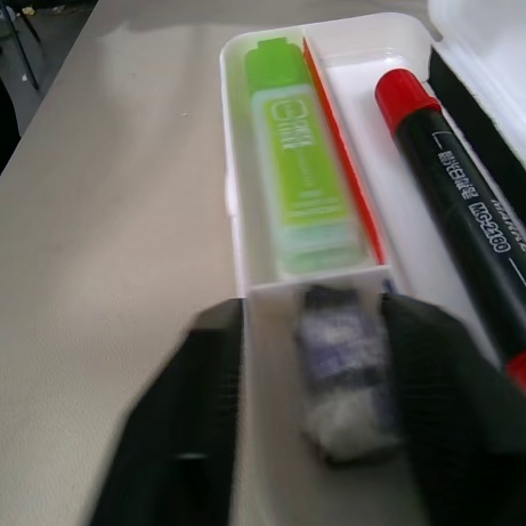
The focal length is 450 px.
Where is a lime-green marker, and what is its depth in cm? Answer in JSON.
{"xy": [313, 219], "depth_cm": 12.7}
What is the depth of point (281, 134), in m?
0.152
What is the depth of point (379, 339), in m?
0.098
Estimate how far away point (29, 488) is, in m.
0.108
